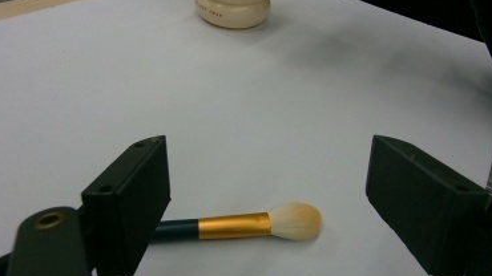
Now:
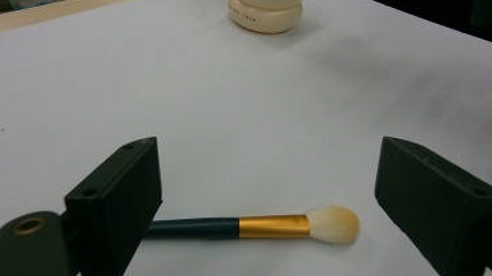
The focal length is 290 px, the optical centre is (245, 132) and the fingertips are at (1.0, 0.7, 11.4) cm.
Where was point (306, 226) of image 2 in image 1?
[267, 224]
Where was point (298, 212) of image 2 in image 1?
[261, 211]
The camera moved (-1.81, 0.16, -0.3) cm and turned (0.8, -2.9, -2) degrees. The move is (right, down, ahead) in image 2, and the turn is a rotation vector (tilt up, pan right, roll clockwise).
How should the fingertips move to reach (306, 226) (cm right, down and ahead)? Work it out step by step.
In image 1: (267, 224)
Lens distortion: small
Without the rotation = (267, 224) rotated by (-0.8, 2.9, 2) degrees = (279, 230)
Disparity in x = 279 - 306 = -27 px
Pixels from centre = 279 - 245 = 34 px
Depth = (focal length * move right - pixels from centre * move ahead) / disparity = (290 * (-1.81) - 34 * (-0.3)) / (-27) = (-524.9 - (-10.2)) / (-27) = -514.7 / (-27) = 19.1 cm
Right of the camera = (x - centre x) * depth / focal length = (306 - 245) * 19.1 / 290 = 4.0 cm
Down from the camera = (y - centre y) * depth / focal length = (226 - 132) * 19.1 / 290 = 6.2 cm
From the fingertips = (right, down, depth) - fingertips = (4.0, 6.2, 19.1) - (1.0, 0.7, 11.4) = (3.0, 5.5, 7.7) cm
If I closed now, would that point be between the fingertips? no
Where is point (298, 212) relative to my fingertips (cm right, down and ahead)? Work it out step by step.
In image 1: (261, 211)
Lens distortion: small
Without the rotation = (261, 211) rotated by (-0.8, 2.9, 2) degrees = (273, 216)
Disparity in x = 273 - 298 = -25 px
Pixels from centre = 273 - 245 = 28 px
Depth = (focal length * move right - pixels from centre * move ahead) / disparity = (290 * (-1.81) - 28 * (-0.3)) / (-25) = (-524.9 - (-8.4)) / (-25) = -516.5 / (-25) = 20.7 cm
Right of the camera = (x - centre x) * depth / focal length = (298 - 245) * 20.7 / 290 = 3.8 cm
Down from the camera = (y - centre y) * depth / focal length = (212 - 132) * 20.7 / 290 = 5.7 cm
From the fingertips = (right, down, depth) - fingertips = (3.8, 5.7, 20.7) - (1.0, 0.7, 11.4) = (2.8, 5.0, 9.3) cm
If I closed now, would that point be between the fingertips? no
